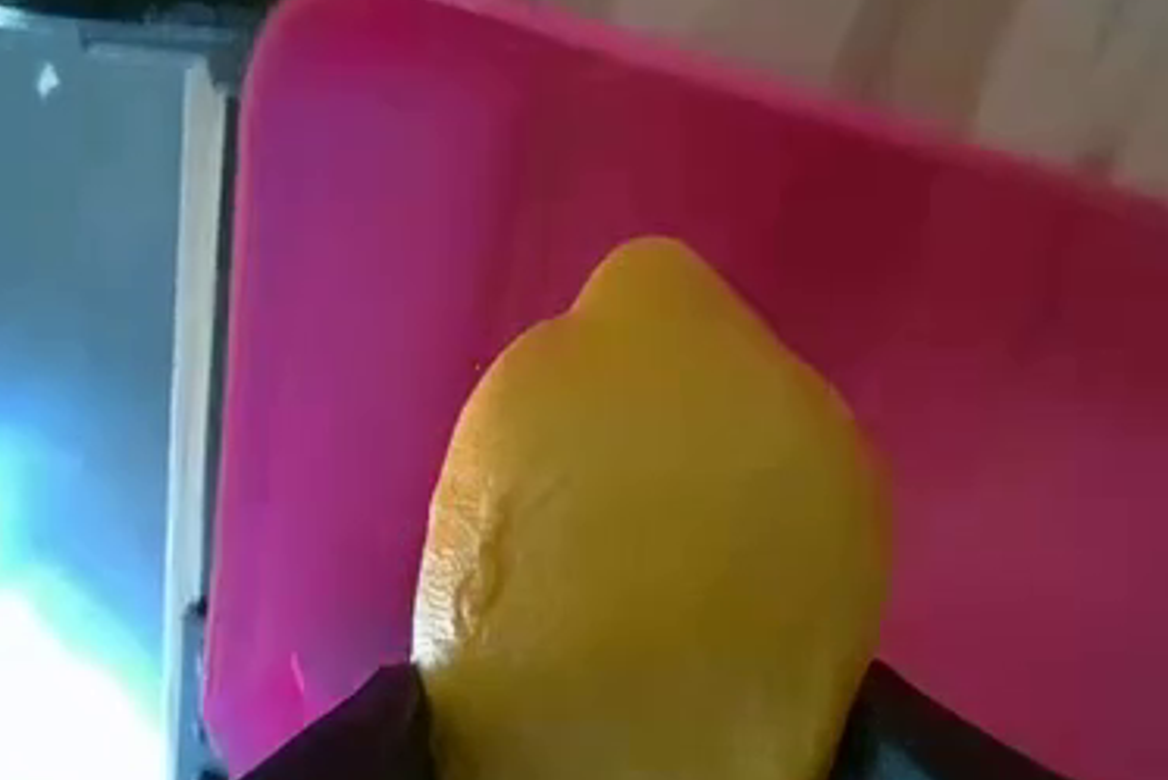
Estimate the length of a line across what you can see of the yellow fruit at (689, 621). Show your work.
Physical size ≈ 4.0 cm
Edge pixels: (429, 533), (859, 679)
Size in pixels = sqrt((859 - 429)^2 + (679 - 533)^2) = 454 px
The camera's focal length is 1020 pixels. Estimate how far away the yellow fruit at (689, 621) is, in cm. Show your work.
Depth = focal length * physical size / size in pixels = 1020 * 4.0 / 454 = 9.0 cm
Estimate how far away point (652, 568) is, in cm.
8.5
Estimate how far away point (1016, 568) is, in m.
0.153
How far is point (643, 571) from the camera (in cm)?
8.6
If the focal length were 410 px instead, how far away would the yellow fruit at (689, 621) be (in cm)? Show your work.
Depth = focal length * physical size / size in pixels = 410 * 4.0 / 454 = 3.6 cm
